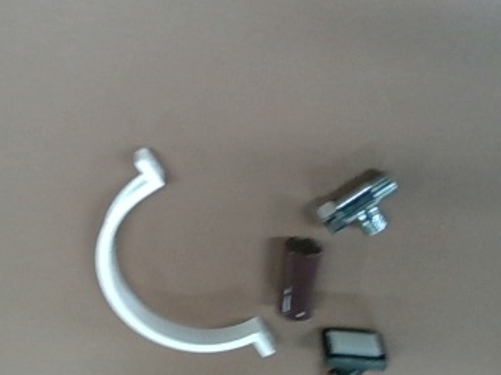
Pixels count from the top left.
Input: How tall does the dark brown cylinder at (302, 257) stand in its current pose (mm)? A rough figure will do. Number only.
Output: 25
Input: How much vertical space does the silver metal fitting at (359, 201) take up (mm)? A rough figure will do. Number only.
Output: 20
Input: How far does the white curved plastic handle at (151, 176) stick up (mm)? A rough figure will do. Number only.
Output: 21
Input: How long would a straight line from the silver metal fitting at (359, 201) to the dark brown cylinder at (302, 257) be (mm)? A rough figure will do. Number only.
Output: 60
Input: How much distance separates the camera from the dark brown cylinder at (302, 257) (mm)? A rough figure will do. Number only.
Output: 469
